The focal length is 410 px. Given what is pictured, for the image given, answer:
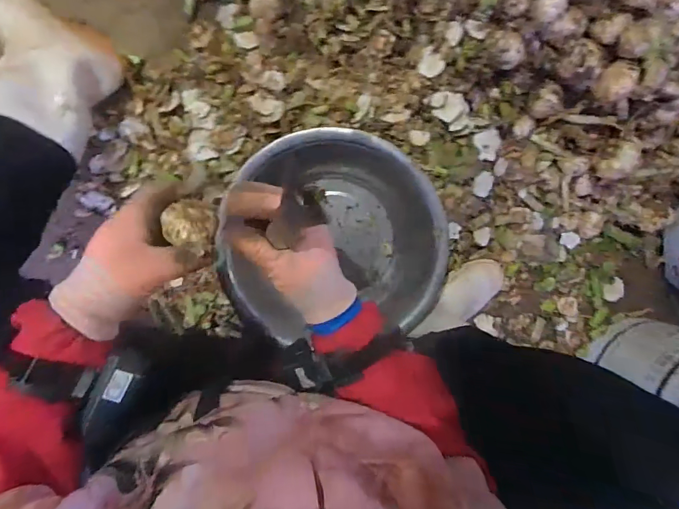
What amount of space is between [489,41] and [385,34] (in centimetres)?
15.1

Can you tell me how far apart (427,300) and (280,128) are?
0.339m

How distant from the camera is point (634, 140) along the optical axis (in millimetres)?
616

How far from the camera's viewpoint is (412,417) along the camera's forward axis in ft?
1.253

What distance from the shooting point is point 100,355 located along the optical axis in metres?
0.330

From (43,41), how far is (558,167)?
75.3cm

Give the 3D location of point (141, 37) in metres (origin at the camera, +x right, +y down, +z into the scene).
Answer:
(-0.307, -0.336, 0.642)

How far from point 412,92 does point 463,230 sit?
22.8 cm

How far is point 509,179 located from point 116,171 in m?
0.604

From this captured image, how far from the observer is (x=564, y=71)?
0.553m

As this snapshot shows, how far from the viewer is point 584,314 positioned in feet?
2.521

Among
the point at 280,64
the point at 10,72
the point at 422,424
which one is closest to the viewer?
the point at 422,424

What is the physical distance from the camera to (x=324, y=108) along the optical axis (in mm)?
632

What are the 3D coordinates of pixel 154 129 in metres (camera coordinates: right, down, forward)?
(-0.278, -0.188, 0.622)

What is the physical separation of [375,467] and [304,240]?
0.615 feet

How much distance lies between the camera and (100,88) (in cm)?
58.7

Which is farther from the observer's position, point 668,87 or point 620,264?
point 620,264

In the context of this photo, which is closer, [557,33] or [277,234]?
[277,234]

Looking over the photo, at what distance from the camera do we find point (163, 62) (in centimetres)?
63.8

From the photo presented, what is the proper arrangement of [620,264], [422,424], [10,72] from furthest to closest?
[620,264], [10,72], [422,424]

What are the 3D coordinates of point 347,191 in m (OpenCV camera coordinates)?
(0.013, -0.098, 0.645)

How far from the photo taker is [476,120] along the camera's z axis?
2.026ft

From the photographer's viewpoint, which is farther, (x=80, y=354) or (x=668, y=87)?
(x=668, y=87)
